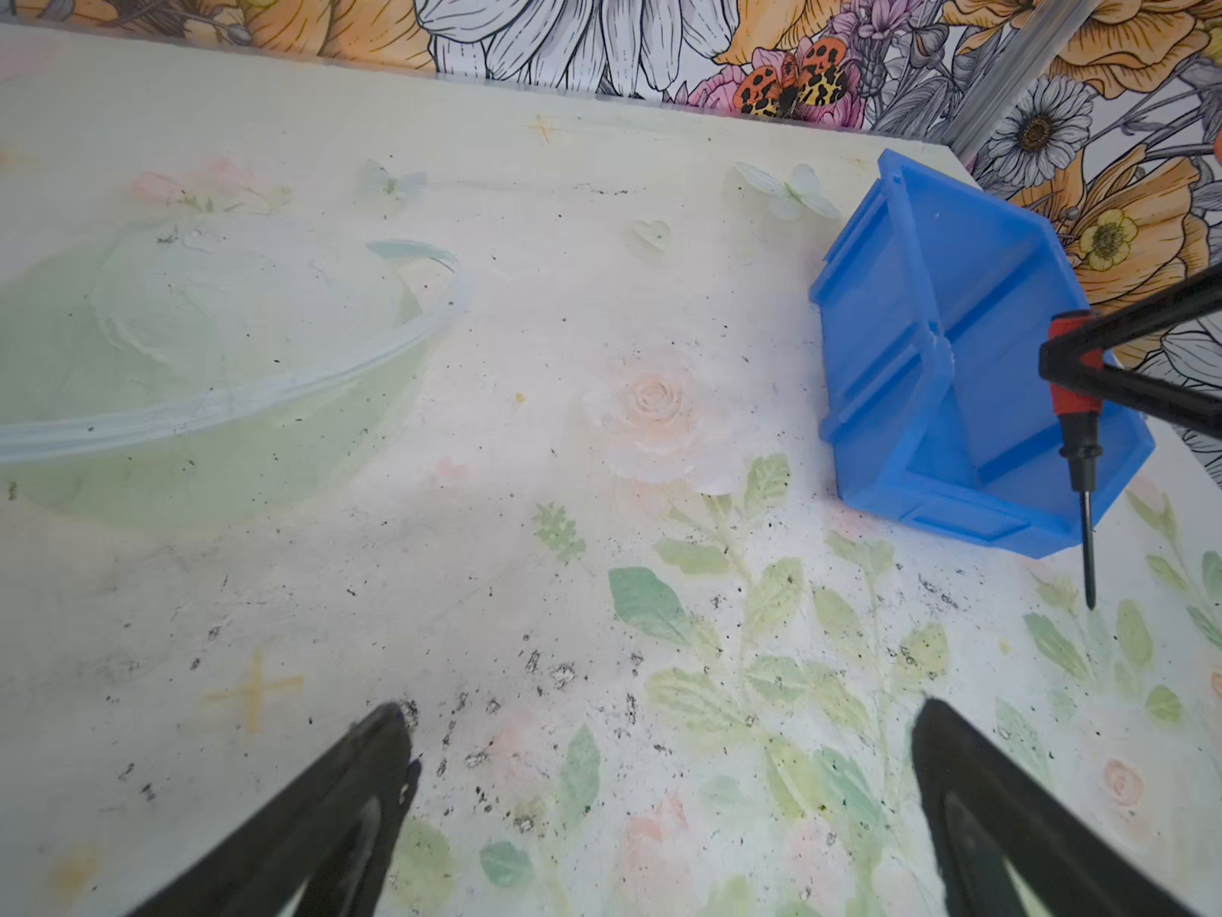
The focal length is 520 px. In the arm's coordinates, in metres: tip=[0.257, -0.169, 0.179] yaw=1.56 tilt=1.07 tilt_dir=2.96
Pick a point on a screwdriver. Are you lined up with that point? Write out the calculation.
Screwdriver: at (1077, 409)
Where the gripper would land if lowered vertically: (549, 781)
Gap right in the picture ≈ 0.197 m
Gap up in the picture ≈ 0.124 m
Picture right, in the arm's axes = (cos(yaw), sin(yaw)) = (cos(1.56), sin(1.56)) = (0.011, 1.000)
Picture up, in the arm's axes = (-sin(yaw), cos(yaw)) = (-1.000, 0.011)
Move = gap right × picture right + gap up × picture up = 0.197 × (0.011, 1.000) + 0.124 × (-1.000, 0.011) = (-0.122, 0.198) m
Goal = tip + move = (0.257, -0.169) + (-0.122, 0.198) = (0.135, 0.029) m
Length of the move = √((-0.122)² + 0.198²) = 0.233 m
Lined up (within 0.02 m)? 0.233 ≥ 0.02, so no
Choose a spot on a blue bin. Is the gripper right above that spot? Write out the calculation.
Blue bin: at (909, 406)
Where the gripper would land if lowered vertically: (549, 781)
Gap right in the picture ≈ 0.167 m
Gap up in the picture ≈ 0.162 m
Picture right, in the arm's axes = (cos(yaw), sin(yaw)) = (cos(1.56), sin(1.56)) = (0.011, 1.000)
Picture up, in the arm's axes = (-sin(yaw), cos(yaw)) = (-1.000, 0.011)
Move = gap right × picture right + gap up × picture up = 0.167 × (0.011, 1.000) + 0.162 × (-1.000, 0.011) = (-0.160, 0.169) m
Goal = tip + move = (0.257, -0.169) + (-0.160, 0.169) = (0.097, 0.000) m
Length of the move = √((-0.160)² + 0.169²) = 0.233 m
Lined up (within 0.02 m)? 0.233 ≥ 0.02, so no
